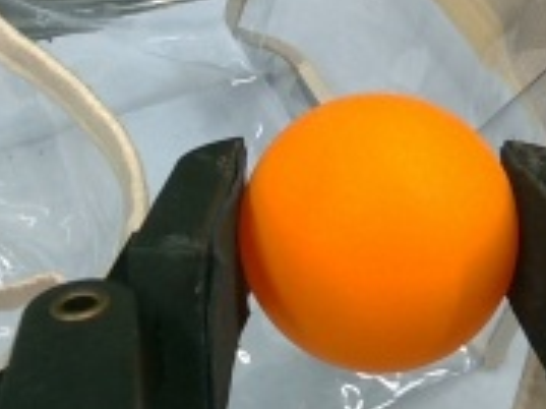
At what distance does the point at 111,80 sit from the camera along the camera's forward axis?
379 mm

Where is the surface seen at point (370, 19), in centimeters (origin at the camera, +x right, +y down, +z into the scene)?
(6.4, -12.1, 42.4)

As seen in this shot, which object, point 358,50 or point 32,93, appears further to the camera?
point 358,50

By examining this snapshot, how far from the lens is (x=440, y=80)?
40.2 centimetres

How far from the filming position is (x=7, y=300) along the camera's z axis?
170 mm

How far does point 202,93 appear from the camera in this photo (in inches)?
15.20

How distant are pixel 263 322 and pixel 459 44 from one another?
0.744 feet

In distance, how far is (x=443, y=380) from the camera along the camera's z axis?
1.010 ft

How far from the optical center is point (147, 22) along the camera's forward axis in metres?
0.40

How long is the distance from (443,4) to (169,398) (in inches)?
16.32

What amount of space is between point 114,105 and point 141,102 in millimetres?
15

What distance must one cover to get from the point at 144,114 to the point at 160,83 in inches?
0.80

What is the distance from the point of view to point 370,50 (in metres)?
0.41

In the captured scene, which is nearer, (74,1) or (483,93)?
(74,1)

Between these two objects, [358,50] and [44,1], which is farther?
[358,50]

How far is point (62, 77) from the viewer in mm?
152

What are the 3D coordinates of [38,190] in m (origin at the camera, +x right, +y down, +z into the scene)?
(-0.119, -0.008, 0.347)

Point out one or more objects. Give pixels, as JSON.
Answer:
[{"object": "orange ball", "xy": [376, 233]}]
